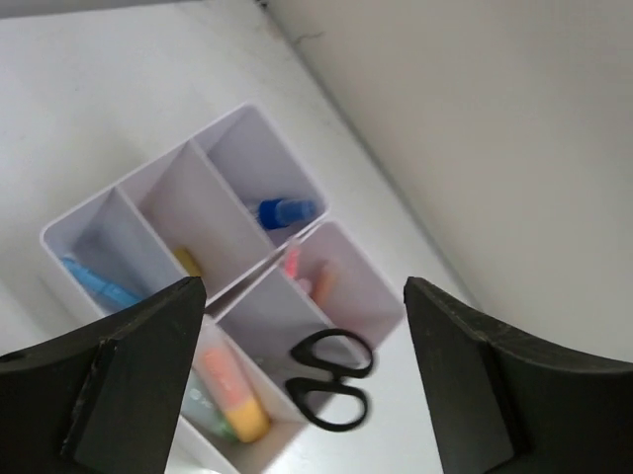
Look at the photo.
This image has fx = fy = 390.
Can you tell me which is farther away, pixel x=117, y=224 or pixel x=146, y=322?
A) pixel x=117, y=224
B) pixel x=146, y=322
A
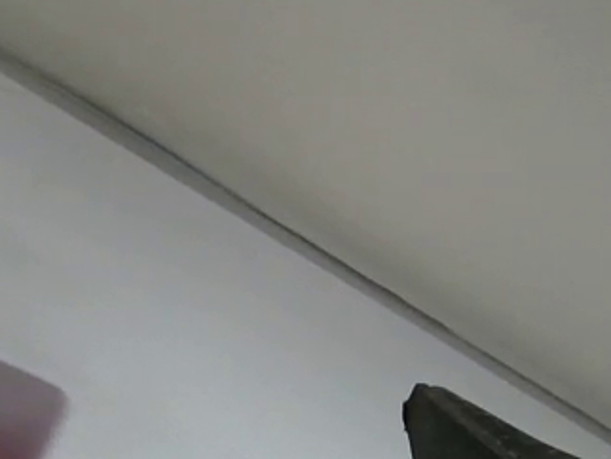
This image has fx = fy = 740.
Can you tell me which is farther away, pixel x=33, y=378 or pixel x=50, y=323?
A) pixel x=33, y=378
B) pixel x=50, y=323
B
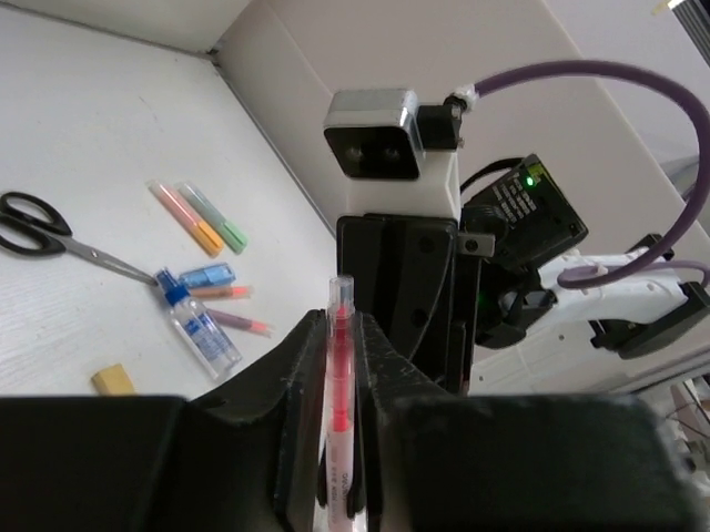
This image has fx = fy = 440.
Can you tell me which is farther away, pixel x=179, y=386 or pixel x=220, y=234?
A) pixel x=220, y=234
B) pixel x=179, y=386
A
